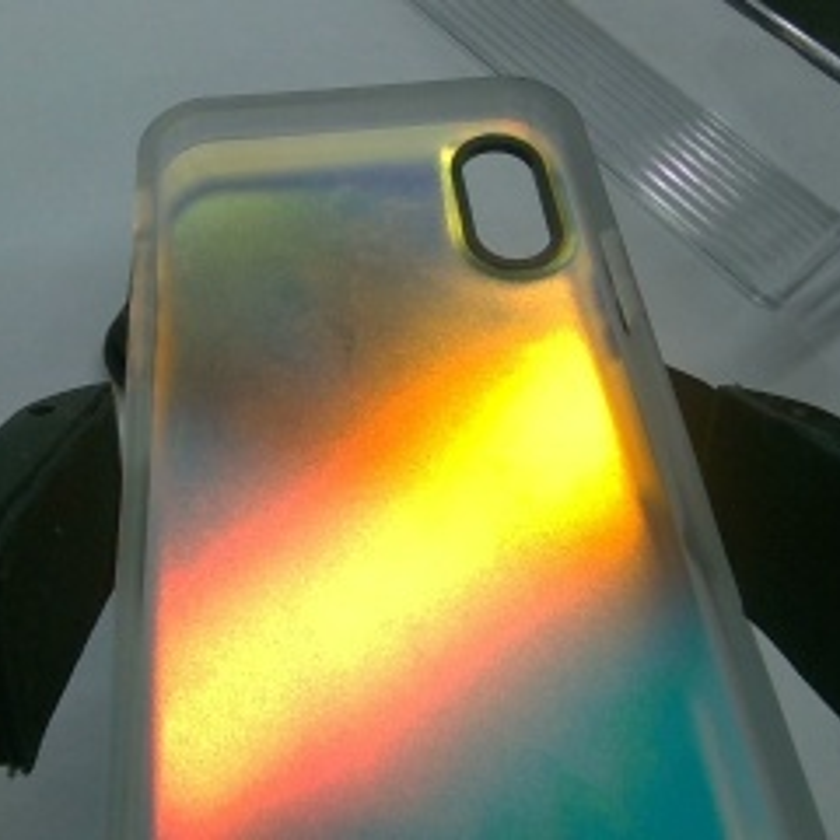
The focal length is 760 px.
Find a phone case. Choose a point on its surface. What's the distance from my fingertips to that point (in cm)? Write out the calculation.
Where the fingertips would meet: pixel (400, 433), depth ≈ 11.2 cm
Phone case: pixel (439, 656), depth ≈ 7.9 cm
Ahead = object depth - fingertip depth = 7.9 - 11.2 = -3.3 cm
Right of the fingertips ≈ 0.1 cm
Down from the fingertips ≈ 2.3 cm
Straight-line distance = √(ahead² + right² + down²) = √((-3.3)² + 0.1² + 2.3²) = 4.0 cm
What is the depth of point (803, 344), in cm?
26.3
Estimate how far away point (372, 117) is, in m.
0.12
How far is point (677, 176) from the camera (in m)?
0.30
